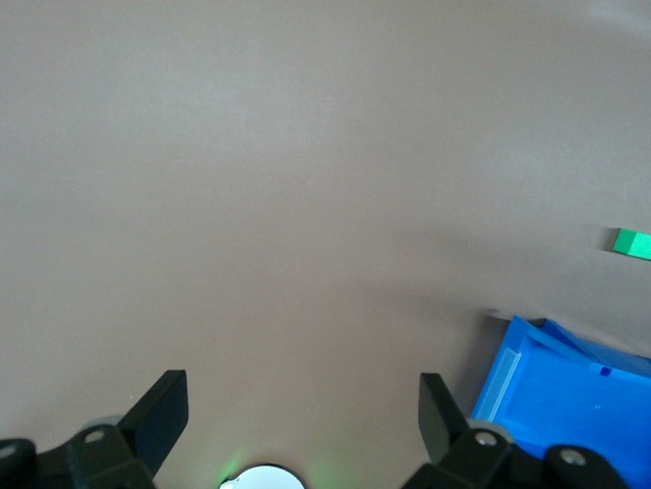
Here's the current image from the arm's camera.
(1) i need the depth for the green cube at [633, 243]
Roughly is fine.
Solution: That's 58 cm.
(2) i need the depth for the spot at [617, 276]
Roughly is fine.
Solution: That's 61 cm.
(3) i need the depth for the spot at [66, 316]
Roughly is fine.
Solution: That's 69 cm.
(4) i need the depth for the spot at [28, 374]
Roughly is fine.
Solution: That's 72 cm.
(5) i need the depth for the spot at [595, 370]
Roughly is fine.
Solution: That's 49 cm.
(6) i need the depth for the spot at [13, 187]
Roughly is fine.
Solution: That's 65 cm.
